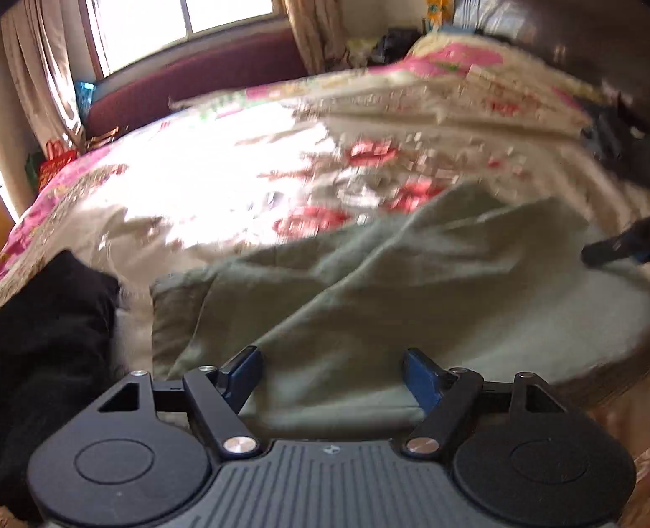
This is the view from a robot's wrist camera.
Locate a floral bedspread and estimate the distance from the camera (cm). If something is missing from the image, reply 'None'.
(211, 186), 41.8 centimeters

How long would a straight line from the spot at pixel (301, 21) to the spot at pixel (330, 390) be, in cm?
230.1 centimeters

